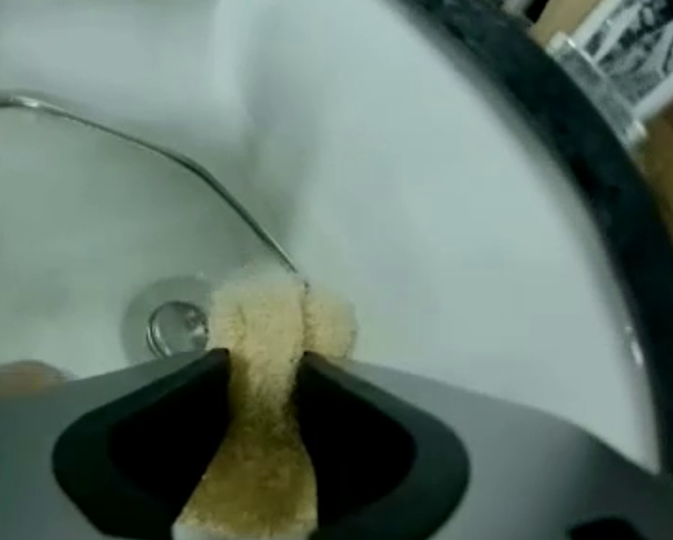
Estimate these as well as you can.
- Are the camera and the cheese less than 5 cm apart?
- The camera can't see the cheese from here.
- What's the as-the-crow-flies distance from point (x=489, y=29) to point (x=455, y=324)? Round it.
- 8 cm
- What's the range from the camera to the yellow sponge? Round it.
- 11 cm
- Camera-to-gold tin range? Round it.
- This image doesn't seem to have a gold tin in it.
